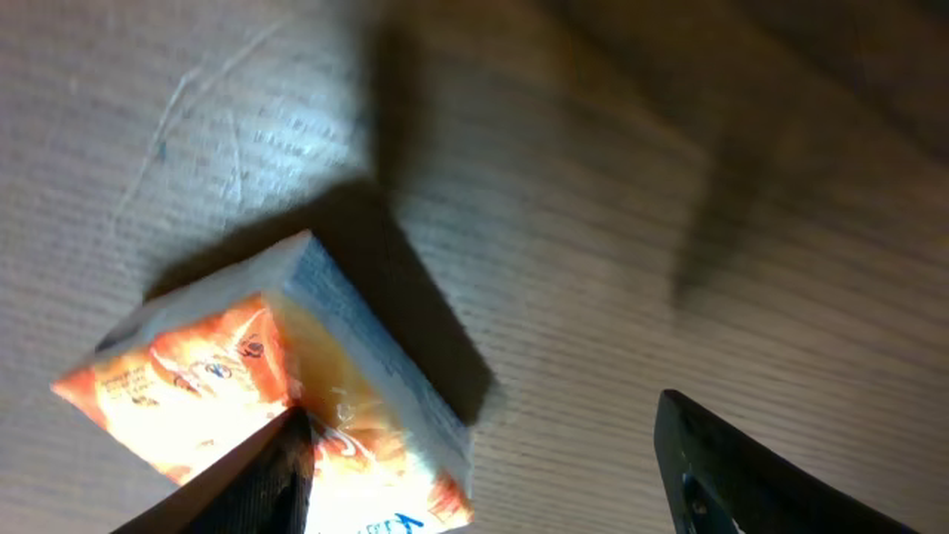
- Give the fingertip-relative position of the orange pack located at <264, 340>, gripper frame. [cm] Just the number. Use signs: + is left and down and forward.
= [+3.6, -2.4, -0.1]
